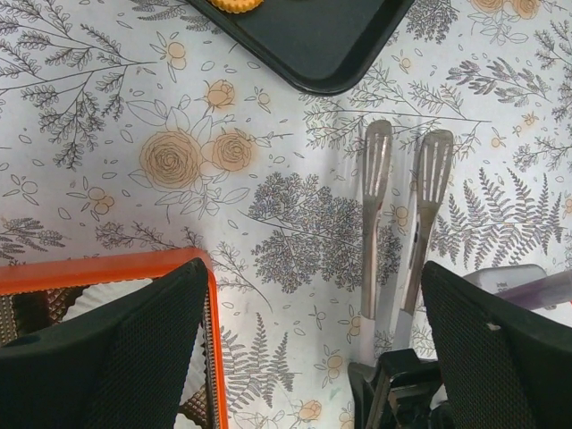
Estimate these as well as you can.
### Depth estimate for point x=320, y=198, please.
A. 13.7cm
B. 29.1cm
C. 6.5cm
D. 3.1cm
B

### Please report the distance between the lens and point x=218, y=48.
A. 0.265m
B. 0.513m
A

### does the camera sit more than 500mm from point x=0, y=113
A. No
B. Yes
A

